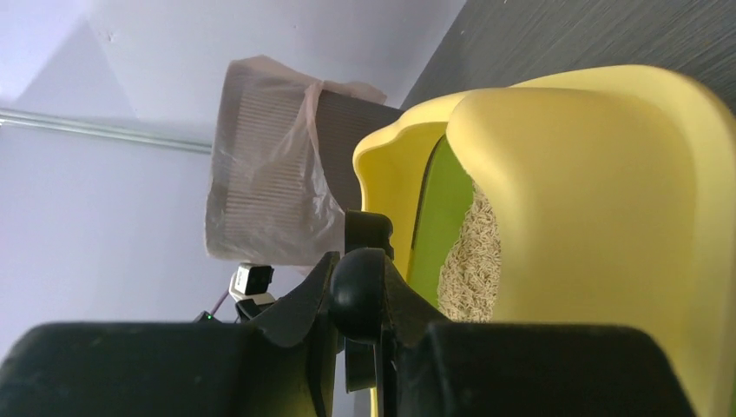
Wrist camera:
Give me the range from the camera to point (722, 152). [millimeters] about 124 millimeters
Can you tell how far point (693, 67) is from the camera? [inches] about 8.5 inches
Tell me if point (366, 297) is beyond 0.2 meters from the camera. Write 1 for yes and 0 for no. 0
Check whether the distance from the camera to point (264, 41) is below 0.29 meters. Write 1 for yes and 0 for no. 0
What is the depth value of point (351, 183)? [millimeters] about 440 millimeters
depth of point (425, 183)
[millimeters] about 369 millimeters
